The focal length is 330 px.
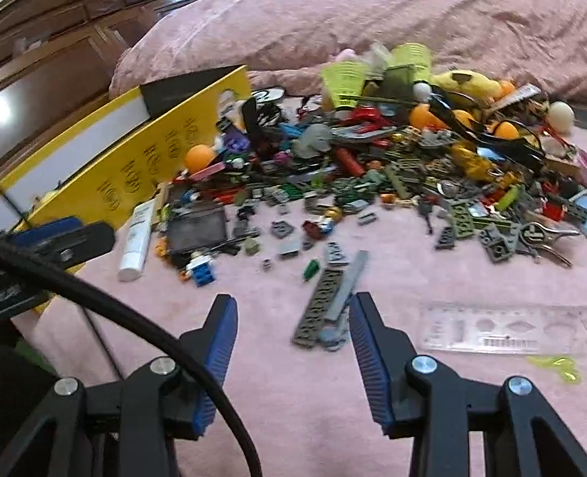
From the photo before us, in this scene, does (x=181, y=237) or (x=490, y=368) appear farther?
(x=181, y=237)

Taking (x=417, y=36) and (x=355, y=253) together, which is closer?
(x=355, y=253)

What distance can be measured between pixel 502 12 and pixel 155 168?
628mm

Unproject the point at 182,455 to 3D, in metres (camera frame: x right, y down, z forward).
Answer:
(-0.068, 0.136, 0.166)

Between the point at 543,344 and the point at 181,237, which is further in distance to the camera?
the point at 181,237

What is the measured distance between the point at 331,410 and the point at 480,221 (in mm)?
183

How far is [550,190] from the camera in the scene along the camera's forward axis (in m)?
0.232

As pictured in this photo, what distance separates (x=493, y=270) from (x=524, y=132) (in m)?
0.205

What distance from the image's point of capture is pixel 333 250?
0.845 feet

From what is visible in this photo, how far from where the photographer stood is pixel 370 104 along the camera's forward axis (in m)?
0.384

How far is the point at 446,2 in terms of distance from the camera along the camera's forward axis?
449mm

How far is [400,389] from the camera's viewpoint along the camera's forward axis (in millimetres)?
73

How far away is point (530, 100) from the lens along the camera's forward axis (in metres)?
0.338

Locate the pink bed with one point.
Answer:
[574,422]

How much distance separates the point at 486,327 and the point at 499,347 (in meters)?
0.017

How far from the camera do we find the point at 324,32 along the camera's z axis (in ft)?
1.848

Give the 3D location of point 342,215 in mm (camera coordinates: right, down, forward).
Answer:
(43, -20, 290)

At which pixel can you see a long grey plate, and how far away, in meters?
(330, 303), 0.222 meters

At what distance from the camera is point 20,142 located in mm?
698
